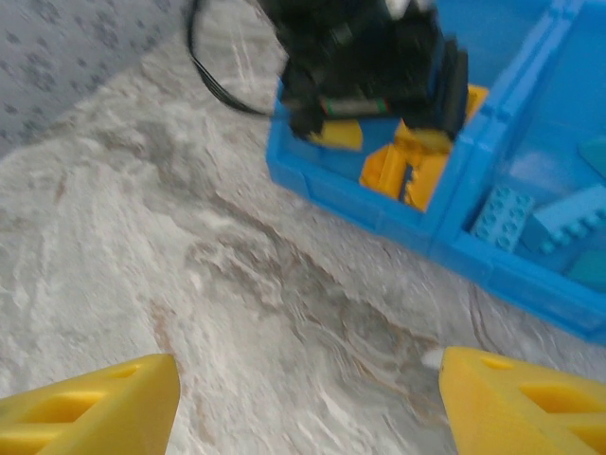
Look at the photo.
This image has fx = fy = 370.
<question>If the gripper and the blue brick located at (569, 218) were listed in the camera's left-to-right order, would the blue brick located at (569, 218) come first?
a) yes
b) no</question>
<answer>b</answer>
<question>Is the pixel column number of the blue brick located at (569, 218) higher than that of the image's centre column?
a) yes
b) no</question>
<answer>a</answer>
